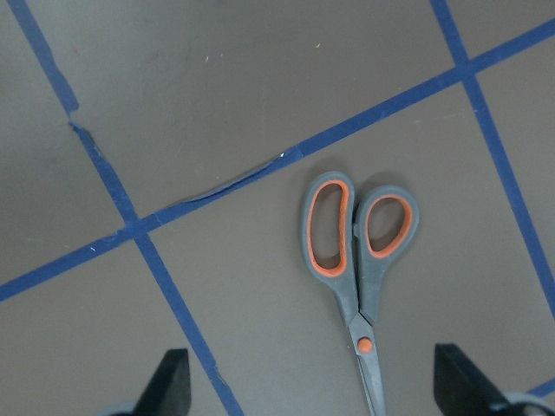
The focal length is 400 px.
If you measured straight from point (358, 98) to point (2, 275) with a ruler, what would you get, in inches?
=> 10.2 inches
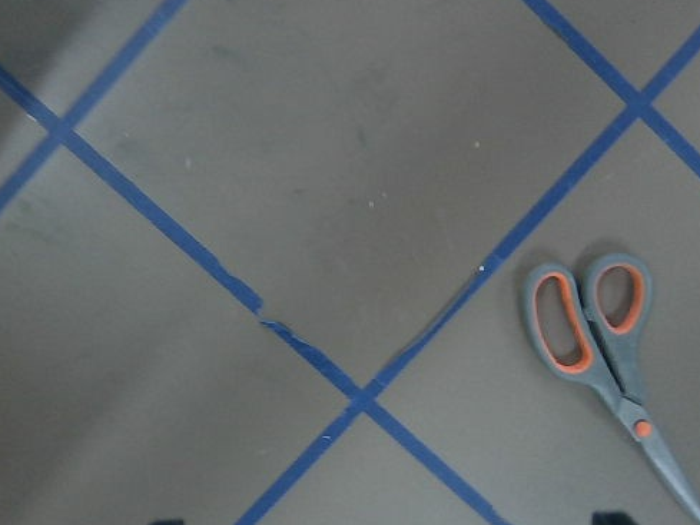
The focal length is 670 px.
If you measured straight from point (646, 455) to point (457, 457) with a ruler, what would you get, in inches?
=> 4.6 inches
